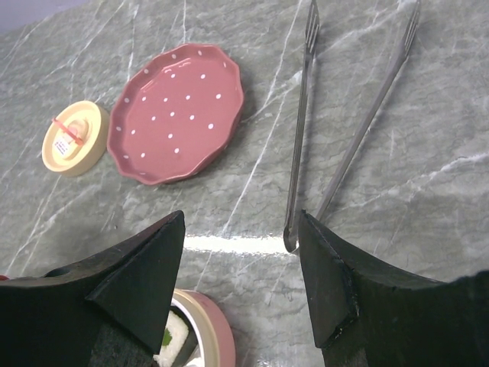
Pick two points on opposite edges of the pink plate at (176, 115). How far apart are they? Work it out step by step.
Actual size ≈ 19.1 cm
Edge pixels: (120, 171), (231, 60)
Apparent size = sqrt((231 - 120)^2 + (171 - 60)^2) = 157 px
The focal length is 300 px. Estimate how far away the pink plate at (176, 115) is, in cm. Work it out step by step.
Distance from the camera = focal length * actual size / apparent size = 300 * 19.1 / 157 = 36.5 cm
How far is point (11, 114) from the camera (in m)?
0.555
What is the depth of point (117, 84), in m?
0.464
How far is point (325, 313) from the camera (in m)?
0.092
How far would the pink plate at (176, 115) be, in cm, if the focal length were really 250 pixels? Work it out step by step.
Distance from the camera = focal length * actual size / apparent size = 250 * 19.1 / 157 = 30.4 cm
